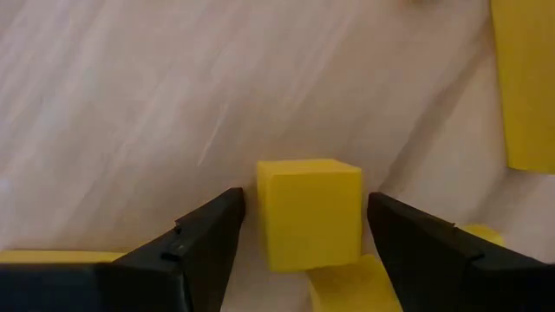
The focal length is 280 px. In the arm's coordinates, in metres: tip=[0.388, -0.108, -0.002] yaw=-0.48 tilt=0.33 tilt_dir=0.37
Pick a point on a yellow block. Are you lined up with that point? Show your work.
Yellow block: pixel (310, 212)
Going straight down, the gripper lands at: (305, 207)
Offset right in the picture ≈ -0.007 m
Offset up in the picture ≈ 0.007 m
Picture right, in the arm's axes = (cos(yaw), sin(yaw)) = (cos(-0.48), sin(-0.48)) = (0.887, -0.462)
Picture up, in the arm's axes = (-sin(yaw), cos(yaw)) = (0.462, 0.887)
Move = offset right × picture right + offset up × picture up = -0.007 × (0.887, -0.462) + 0.007 × (0.462, 0.887) = (-0.003, 0.009) m
Goal = tip + move = (0.388, -0.108) + (-0.003, 0.009) = (0.385, -0.099) m
Distance to move = √((-0.003)² + 0.009²) = 0.009 m
Lined up (within 0.02 m)? 0.009 < 0.02, so yes
